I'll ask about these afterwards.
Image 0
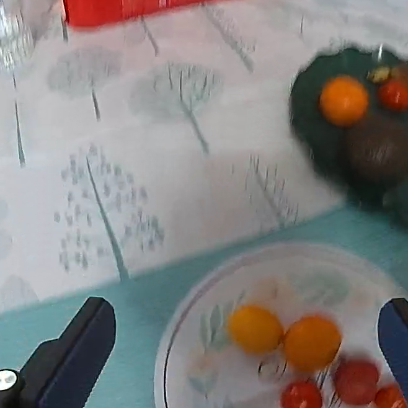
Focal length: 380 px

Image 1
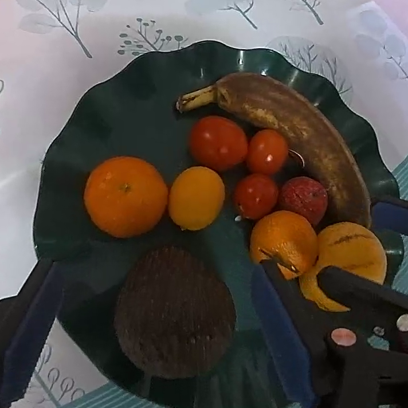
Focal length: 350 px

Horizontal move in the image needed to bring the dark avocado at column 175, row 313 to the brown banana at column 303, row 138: right.
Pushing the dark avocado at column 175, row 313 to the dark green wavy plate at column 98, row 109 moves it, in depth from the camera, farther
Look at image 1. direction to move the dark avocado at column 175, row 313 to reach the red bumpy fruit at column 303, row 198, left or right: right
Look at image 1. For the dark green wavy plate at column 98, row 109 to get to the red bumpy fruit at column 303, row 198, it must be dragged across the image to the right.
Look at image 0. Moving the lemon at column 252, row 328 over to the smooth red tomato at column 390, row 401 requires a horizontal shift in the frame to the right.
